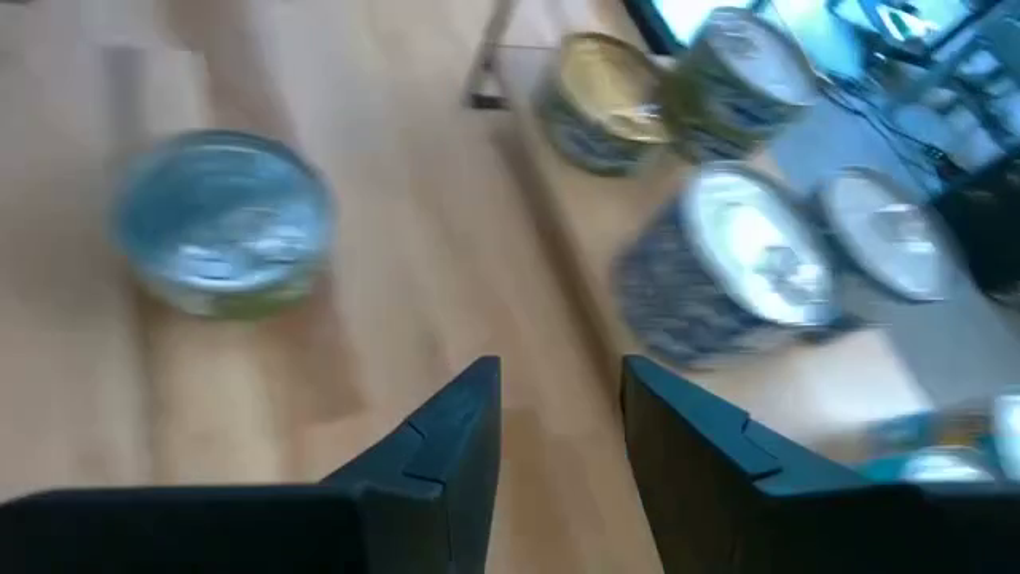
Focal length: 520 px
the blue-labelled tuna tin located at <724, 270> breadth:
9.5cm
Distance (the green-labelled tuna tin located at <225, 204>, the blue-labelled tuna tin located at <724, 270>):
21.5cm
